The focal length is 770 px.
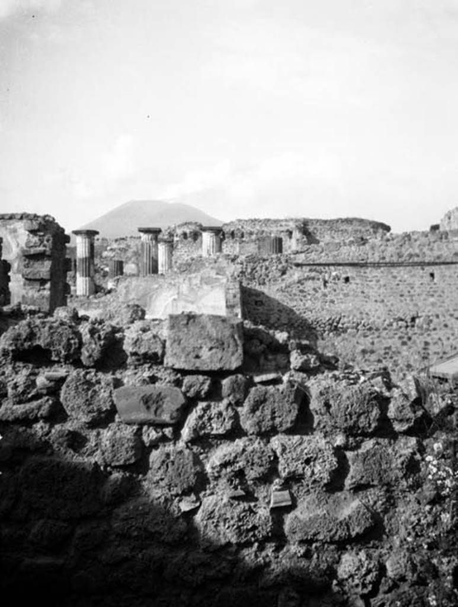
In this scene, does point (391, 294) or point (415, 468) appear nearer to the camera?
point (415, 468)

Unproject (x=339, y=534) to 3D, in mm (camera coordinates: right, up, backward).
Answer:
(437, -914, -3037)

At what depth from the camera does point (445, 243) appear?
631 inches

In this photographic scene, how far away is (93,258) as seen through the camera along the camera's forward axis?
78.3 ft

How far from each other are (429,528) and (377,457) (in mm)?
342

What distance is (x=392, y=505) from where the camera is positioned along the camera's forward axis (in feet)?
10.2

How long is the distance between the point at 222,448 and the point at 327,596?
0.71 m

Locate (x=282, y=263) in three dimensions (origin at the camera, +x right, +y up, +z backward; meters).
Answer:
(1.13, 0.85, -16.28)

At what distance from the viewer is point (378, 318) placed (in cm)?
1590

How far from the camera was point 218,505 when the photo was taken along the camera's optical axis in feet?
10.1

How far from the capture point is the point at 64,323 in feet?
11.0

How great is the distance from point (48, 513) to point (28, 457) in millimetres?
241

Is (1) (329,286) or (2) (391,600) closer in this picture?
(2) (391,600)

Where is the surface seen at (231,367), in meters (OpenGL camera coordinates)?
(0.01, -0.27, -3.23)

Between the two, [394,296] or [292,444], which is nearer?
[292,444]

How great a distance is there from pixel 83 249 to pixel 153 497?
2094cm

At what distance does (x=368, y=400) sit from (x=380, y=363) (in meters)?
12.5

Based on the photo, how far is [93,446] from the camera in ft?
10.4

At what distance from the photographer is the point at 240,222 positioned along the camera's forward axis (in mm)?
30156

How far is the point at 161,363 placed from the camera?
3.30 meters

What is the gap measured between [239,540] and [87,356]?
990 mm
